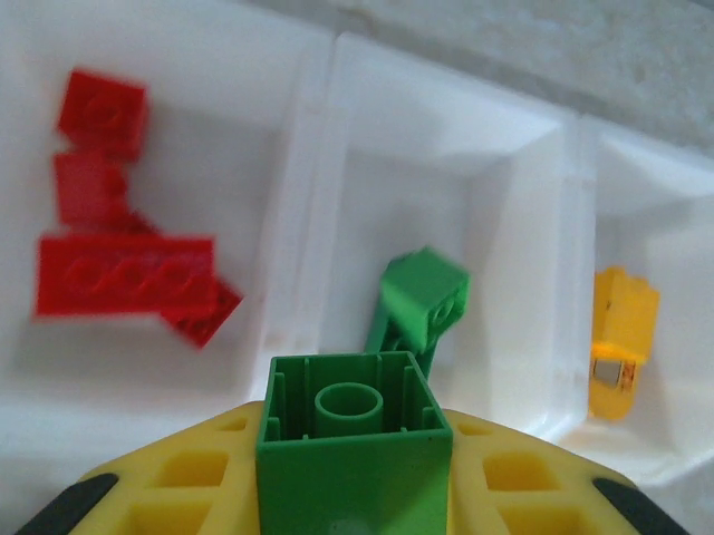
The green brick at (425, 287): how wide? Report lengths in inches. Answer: 2
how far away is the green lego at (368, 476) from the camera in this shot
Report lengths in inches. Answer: 3
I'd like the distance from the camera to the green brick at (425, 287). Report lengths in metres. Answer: 0.20
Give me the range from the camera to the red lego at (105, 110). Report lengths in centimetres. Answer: 20
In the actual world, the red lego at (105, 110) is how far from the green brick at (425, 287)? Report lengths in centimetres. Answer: 17
